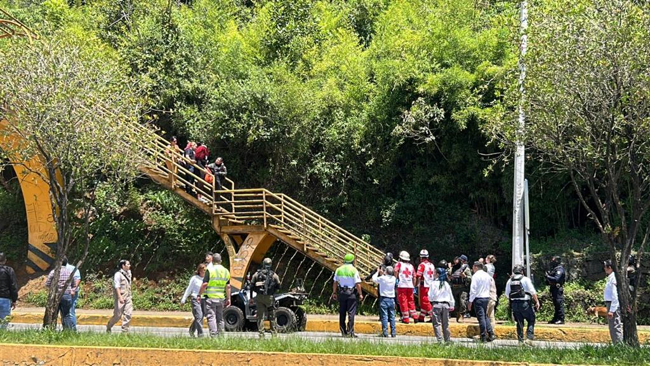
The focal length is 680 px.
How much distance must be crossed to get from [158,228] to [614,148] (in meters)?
15.1

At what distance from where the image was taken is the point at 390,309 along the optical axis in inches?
535

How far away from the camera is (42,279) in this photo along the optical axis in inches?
848

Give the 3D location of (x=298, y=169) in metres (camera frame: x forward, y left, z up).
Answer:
(22.36, 0.89, 0.43)

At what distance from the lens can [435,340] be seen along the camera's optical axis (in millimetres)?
12625

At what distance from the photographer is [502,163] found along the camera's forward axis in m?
20.0

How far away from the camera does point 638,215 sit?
404 inches

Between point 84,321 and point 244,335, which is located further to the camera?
point 84,321

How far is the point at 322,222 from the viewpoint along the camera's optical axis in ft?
61.9

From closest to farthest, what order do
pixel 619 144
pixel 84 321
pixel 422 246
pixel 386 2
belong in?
pixel 619 144
pixel 84 321
pixel 422 246
pixel 386 2

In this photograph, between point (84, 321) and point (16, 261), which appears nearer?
point (84, 321)

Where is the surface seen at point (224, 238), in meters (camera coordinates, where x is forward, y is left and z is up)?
(18.94, 2.82, -1.56)

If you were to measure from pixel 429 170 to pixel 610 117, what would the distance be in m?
11.6

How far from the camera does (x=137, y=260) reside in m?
21.4

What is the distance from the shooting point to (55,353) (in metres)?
9.94

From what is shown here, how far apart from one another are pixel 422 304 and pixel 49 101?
31.7 feet

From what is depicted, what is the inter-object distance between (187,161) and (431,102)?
7.57 meters

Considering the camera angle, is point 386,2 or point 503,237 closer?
point 503,237

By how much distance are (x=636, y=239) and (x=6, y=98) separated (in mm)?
17082

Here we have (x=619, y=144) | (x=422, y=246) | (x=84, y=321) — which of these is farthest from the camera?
(x=422, y=246)

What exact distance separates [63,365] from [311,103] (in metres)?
13.4

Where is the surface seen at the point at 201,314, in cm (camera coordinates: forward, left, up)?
(1245, 227, -241)

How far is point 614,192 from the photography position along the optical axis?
10.3 m
